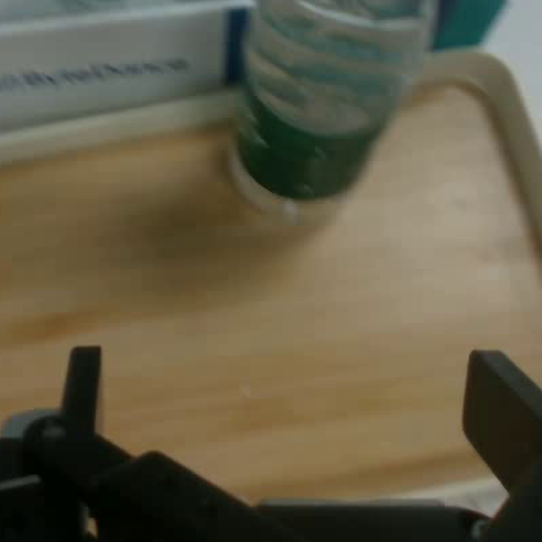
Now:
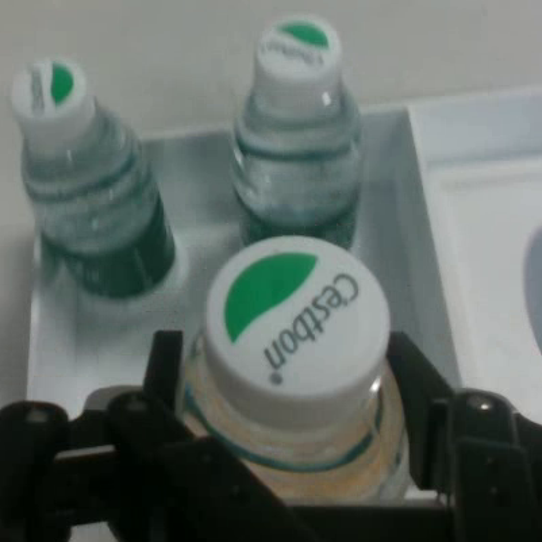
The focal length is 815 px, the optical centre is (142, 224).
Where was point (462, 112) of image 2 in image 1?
out of view
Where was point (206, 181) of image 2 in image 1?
out of view
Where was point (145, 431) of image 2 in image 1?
on the gripper
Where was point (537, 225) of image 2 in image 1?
out of view
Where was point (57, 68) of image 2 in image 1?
out of view
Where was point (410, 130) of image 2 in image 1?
out of view
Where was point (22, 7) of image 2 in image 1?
out of view
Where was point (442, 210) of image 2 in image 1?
out of view
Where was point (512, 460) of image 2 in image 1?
on the gripper
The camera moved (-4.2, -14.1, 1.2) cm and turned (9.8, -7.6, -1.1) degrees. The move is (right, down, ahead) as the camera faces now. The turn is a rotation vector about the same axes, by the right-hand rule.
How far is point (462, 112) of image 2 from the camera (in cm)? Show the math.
In image 1: out of view, so can't triangulate
Estimated depth ≈ 41.5 cm
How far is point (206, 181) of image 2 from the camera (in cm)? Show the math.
In image 1: out of view, so can't triangulate
Estimated depth ≈ 47.2 cm
